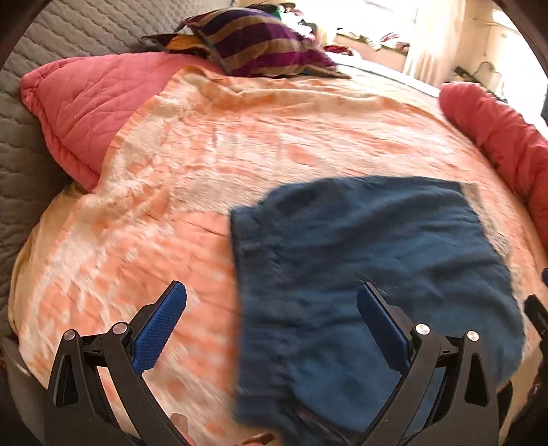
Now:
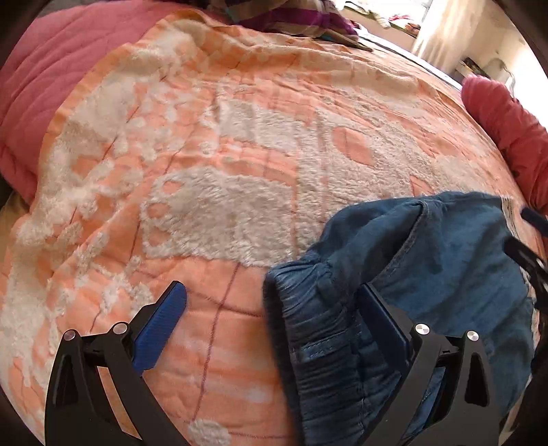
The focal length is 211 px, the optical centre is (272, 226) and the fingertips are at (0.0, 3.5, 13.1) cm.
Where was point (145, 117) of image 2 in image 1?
[171, 144]
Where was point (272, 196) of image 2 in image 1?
[241, 183]
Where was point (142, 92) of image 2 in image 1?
[168, 128]
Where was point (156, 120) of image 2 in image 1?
[178, 146]
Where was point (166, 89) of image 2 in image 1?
[183, 126]
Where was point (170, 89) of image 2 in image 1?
[185, 126]
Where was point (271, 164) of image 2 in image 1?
[243, 168]
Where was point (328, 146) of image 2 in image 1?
[282, 156]
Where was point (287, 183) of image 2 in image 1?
[251, 176]
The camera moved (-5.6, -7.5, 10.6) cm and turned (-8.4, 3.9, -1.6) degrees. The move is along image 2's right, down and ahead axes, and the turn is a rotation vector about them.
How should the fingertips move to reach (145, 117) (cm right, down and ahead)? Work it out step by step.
Same point in image 1: (171, 144)
Lens distortion: too large to triangulate
Depth ≈ 16.7 cm
Right of the camera ≈ -13.0 cm
Down from the camera ≈ -11.2 cm
From the fingertips = (right, down, depth) - fingertips = (-13.0, -11.2, 16.7) - (0.0, 3.5, 13.1) = (-13.0, -14.7, 3.6) cm
Would the fingertips close on that exact spot? no
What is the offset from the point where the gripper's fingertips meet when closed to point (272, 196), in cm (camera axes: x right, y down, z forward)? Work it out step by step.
Same point in image 1: (241, 183)
Lens distortion: small
Corrected for the turn = (241, 183) rotated by (8.4, -3.9, 1.6) degrees = (226, 148)
Disparity in y = 148 - 196 = -48 px
Pixels from centre = 148 - 226 = -78 px
Depth = (focal length * move down - pixels from centre * move ahead) / disparity = (211 * (-7.5) - (-78) * 10.6) / (-48) = (-1582.5 - (-826.8)) / (-48) = -755.7 / (-48) = 15.7 cm
Right of the camera = (x - centre x) * depth / focal length = (272 - 272) * 15.7 / 211 = 0.0 cm
Down from the camera = (y - centre y) * depth / focal length = (196 - 226) * 15.7 / 211 = -2.2 cm
From the fingertips = (right, down, depth) - fingertips = (0.0, -2.2, 15.7) - (0.0, 3.5, 13.1) = (0.0, -5.7, 2.6) cm
Would the fingertips close on that exact spot? no
